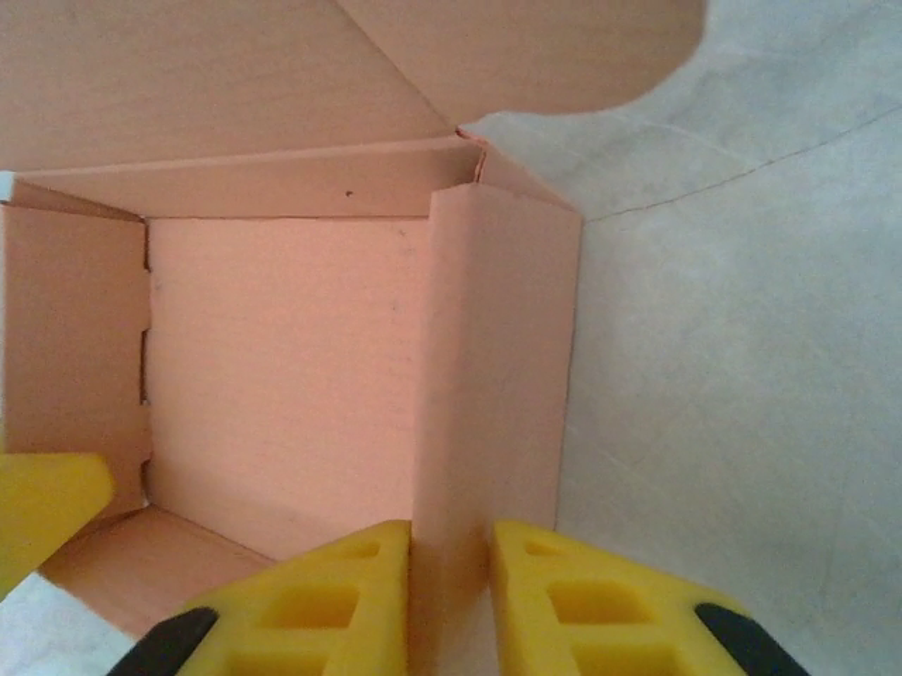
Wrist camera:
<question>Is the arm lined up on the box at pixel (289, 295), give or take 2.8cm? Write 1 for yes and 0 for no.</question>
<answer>0</answer>
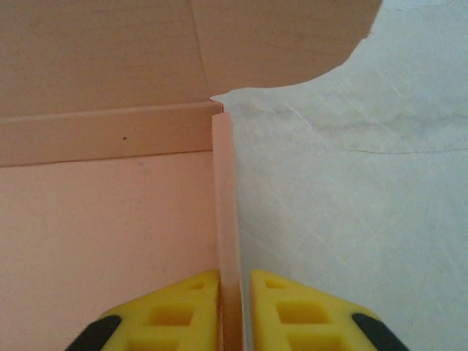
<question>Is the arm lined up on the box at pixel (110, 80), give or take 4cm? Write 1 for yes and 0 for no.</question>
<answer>0</answer>
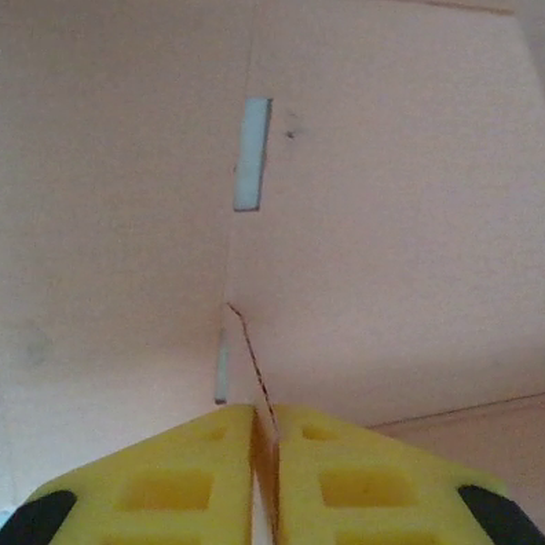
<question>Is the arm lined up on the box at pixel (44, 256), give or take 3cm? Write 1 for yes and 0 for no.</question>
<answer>0</answer>
